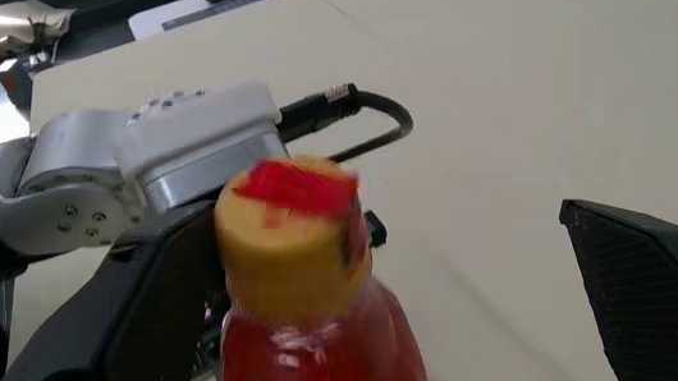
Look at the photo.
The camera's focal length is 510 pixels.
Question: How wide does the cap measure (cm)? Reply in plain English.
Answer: The width of the cap is 2.8 centimeters.

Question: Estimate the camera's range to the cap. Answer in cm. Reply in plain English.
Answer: Measured from the camera, the cap is 9.0 centimeters away.

